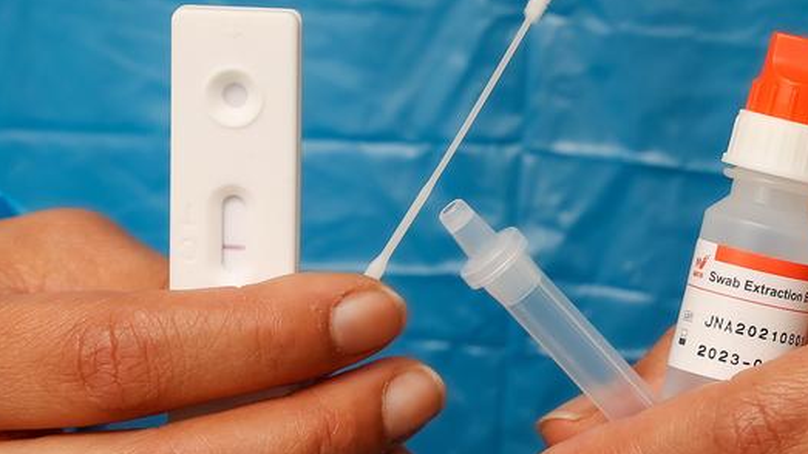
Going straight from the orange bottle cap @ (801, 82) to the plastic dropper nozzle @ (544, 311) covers 2 inches.
